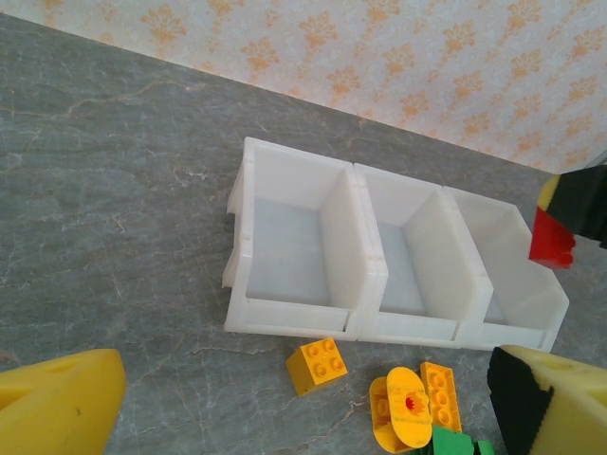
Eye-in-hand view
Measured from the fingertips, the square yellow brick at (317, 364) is 8.5 inches away.
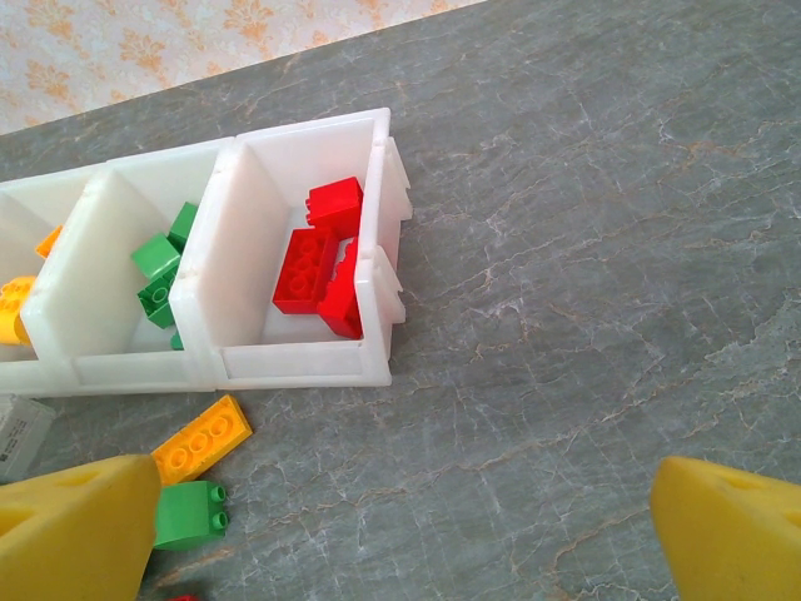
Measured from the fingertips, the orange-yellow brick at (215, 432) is 10.4 inches away.
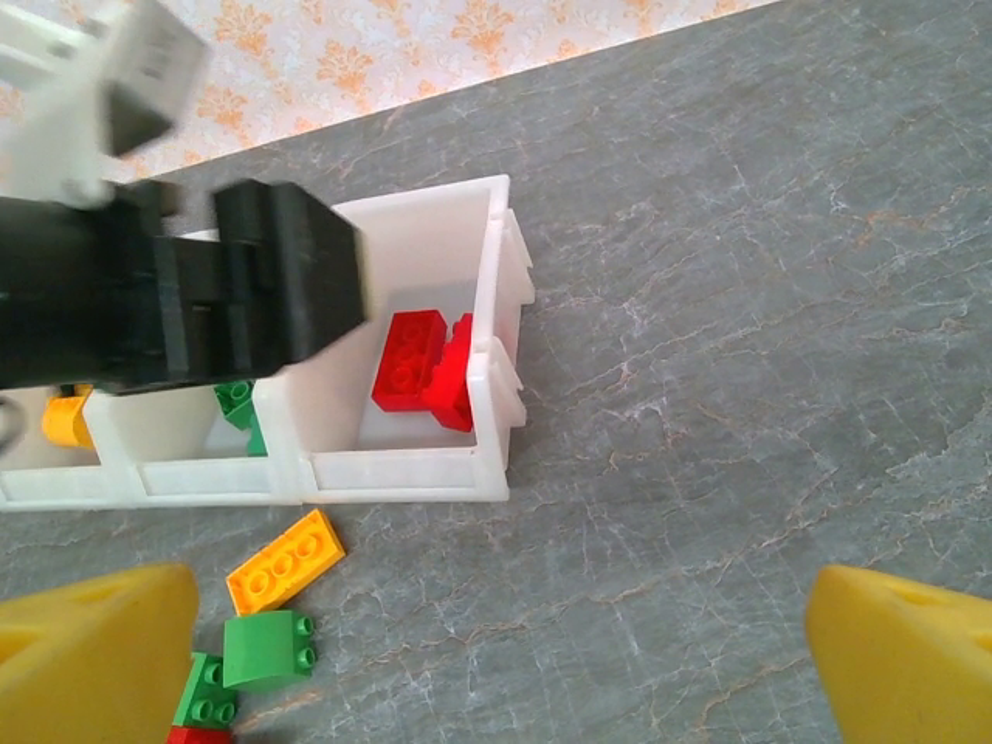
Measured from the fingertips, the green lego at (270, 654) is 10.2 inches away.
